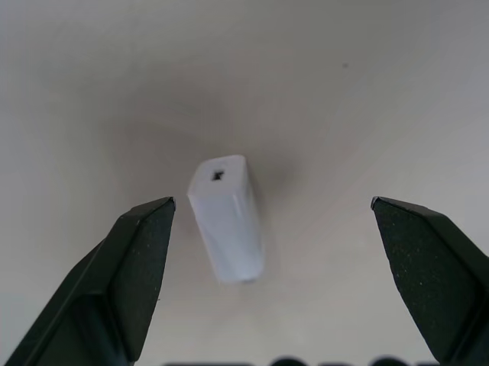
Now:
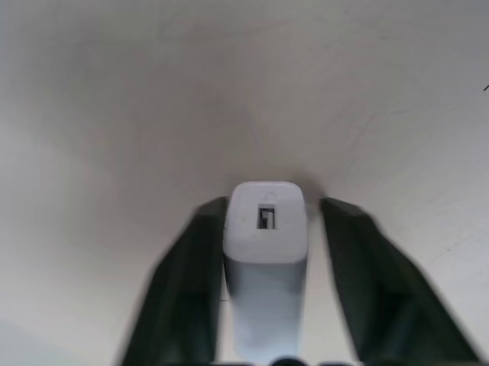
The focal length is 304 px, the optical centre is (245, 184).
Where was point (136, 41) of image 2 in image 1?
[115, 92]
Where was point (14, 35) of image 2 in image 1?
[44, 102]
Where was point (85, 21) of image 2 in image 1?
[84, 86]
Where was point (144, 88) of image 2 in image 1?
[126, 120]
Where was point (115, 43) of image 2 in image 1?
[103, 95]
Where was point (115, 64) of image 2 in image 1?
[105, 108]
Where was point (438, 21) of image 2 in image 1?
[293, 46]
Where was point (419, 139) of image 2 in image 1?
[312, 121]
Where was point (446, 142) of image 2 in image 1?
[331, 119]
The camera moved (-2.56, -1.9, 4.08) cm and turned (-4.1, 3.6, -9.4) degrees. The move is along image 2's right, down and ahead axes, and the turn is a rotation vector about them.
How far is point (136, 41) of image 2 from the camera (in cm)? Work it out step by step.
Same point in image 1: (115, 92)
Lens distortion: small
Without the rotation = (115, 92) rotated by (4.1, -3.6, 9.4) degrees = (108, 42)
Shift in x = 108 - 136 = -28 px
Pixels from centre = 108 - 245 = -137 px
Depth = (focal length * move right - pixels from centre * move ahead) / shift = (304 * (-2.56) - (-137) * 4.08) / (-28) = (-778.24 - (-558.96)) / (-28) = -219.28 / (-28) = 7.8 cm
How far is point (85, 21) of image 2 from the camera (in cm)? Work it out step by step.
Same point in image 1: (84, 86)
Lens distortion: small
Without the rotation = (84, 86) rotated by (4.1, -3.6, 9.4) degrees = (75, 29)
Shift in x = 75 - 85 = -10 px
Pixels from centre = 75 - 245 = -170 px
Depth = (focal length * move right - pixels from centre * move ahead) / shift = (304 * (-2.56) - (-170) * 4.08) / (-10) = (-778.24 - (-693.6)) / (-10) = -84.64 / (-10) = 8.5 cm
